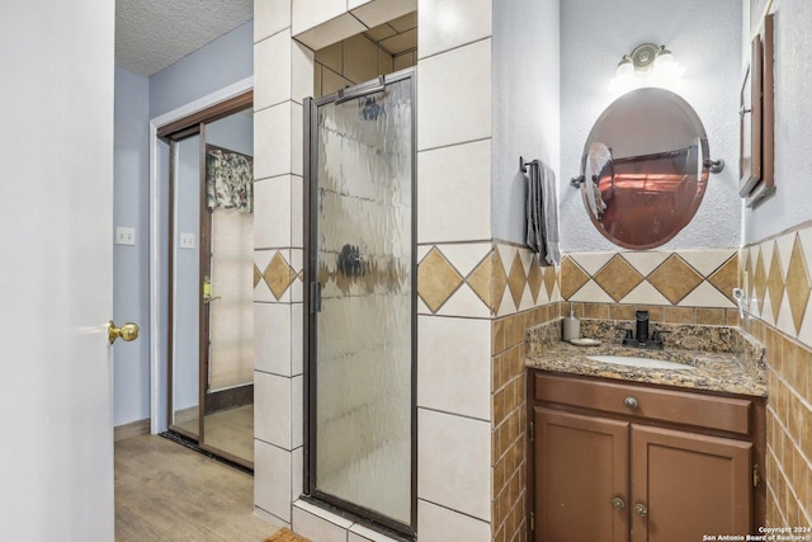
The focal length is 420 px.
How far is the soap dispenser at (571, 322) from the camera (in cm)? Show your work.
Edge pixels: (571, 304), (571, 341)
Real span ≈ 18.1 cm
Span in pixels = 341 - 304 = 37 px
Distance from the camera = focal length · real span / span in pixels = 420 · 18.1 / 37 = 205.5 cm
